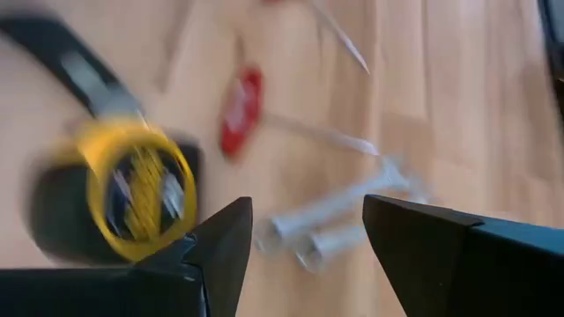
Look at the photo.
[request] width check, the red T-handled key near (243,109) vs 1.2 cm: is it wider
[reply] yes
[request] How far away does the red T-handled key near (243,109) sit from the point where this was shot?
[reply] approx. 22.1 cm
